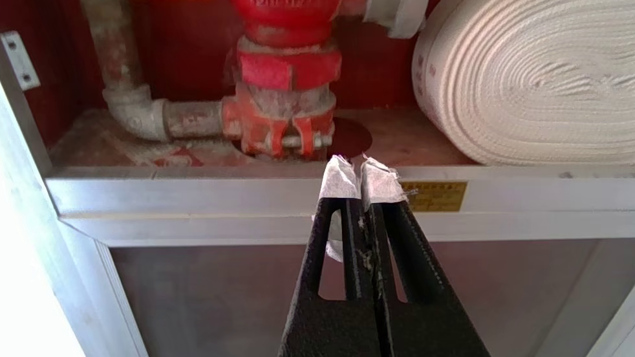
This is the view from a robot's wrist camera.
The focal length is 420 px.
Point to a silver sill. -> (230,196)
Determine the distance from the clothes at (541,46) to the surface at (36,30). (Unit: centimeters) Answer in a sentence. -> I can't see the clothes here.
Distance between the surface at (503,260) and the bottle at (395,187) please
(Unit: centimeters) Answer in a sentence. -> No bottle in view, so I can't say.
